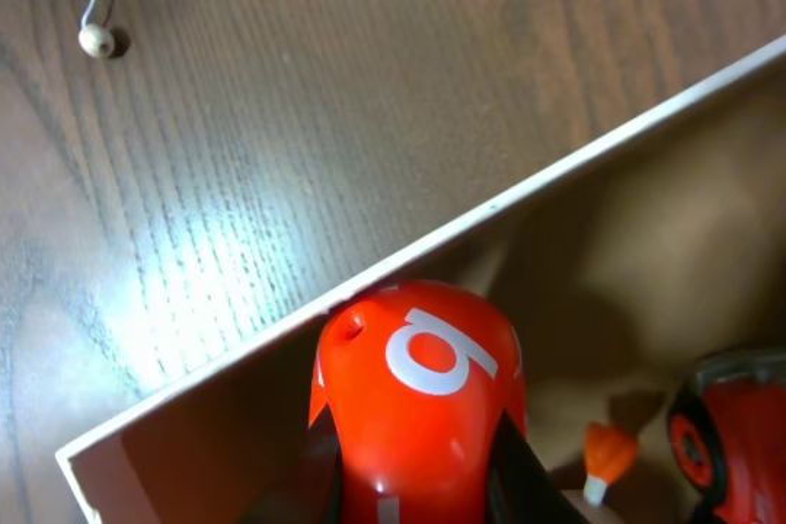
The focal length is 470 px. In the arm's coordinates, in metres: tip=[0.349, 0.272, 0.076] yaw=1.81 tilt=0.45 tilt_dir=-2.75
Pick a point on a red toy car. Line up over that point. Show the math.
Red toy car: pixel (775, 409)
Going straight down, the gripper lands at: (409, 433)
Gap right in the image ~ 0.100 m
Gap up in the image ~ -0.006 m (measured parallel to the ground, though from here the point appears above the landing spot)
Image right, in the arm's axes = (cos(yaw), sin(yaw)) = (cos(1.81), sin(1.81)) = (-0.237, 0.972)
Image up, in the arm's axes = (-sin(yaw), cos(yaw)) = (-0.972, -0.237)
Move = gap right * image right + gap up * image up = 0.100 * (-0.237, 0.972) + (-0.006) * (-0.972, -0.237) = (-0.018, 0.099) m
New position = tip + move = (0.349, 0.272) + (-0.018, 0.099) = (0.331, 0.371) m
Length of the move = sqrt((-0.018)**2 + 0.099**2) = 0.101 m
Lined up already (within 0.02 m)? 0.101 >= 0.02, so no
